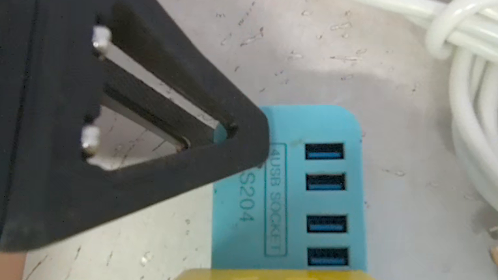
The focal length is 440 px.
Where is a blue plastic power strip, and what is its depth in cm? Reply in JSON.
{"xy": [290, 207], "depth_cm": 14.0}
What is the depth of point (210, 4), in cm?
18.9
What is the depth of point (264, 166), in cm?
14.2
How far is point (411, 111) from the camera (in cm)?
17.9
